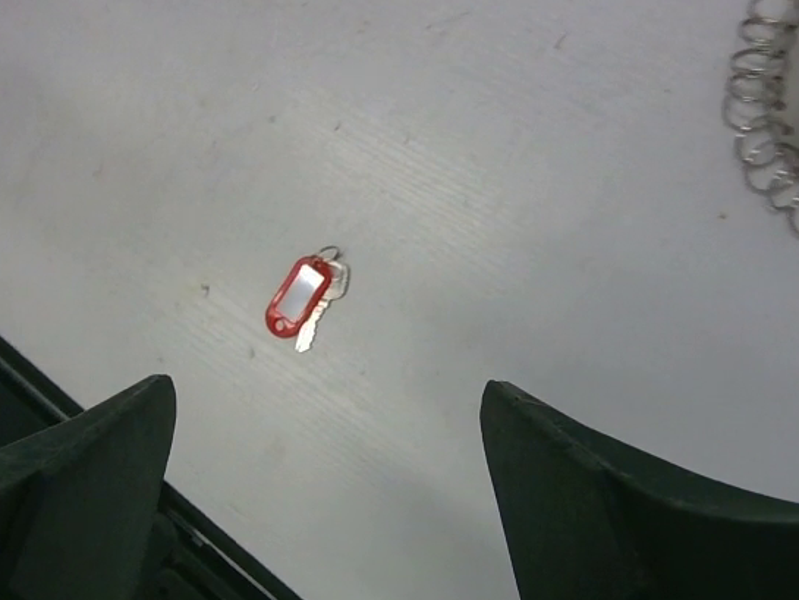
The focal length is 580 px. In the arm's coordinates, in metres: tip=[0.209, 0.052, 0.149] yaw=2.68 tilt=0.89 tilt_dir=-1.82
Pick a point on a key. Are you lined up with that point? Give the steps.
Key: at (336, 289)
Going straight down, the gripper lands at: (408, 356)
Offset right in the picture ≈ -0.039 m
Offset up in the picture ≈ 0.035 m
Picture right, in the arm's axes = (cos(yaw), sin(yaw)) = (cos(2.68), sin(2.68)) = (-0.895, 0.445)
Picture up, in the arm's axes = (-sin(yaw), cos(yaw)) = (-0.445, -0.895)
Move = offset right × picture right + offset up × picture up = -0.039 × (-0.895, 0.445) + 0.035 × (-0.445, -0.895) = (0.019, -0.049) m
Goal = tip + move = (0.209, 0.052) + (0.019, -0.049) = (0.228, 0.003) m
Length of the move = √(0.019² + (-0.049)²) = 0.053 m
Lined up (within 0.02 m)? 0.053 ≥ 0.02, so no
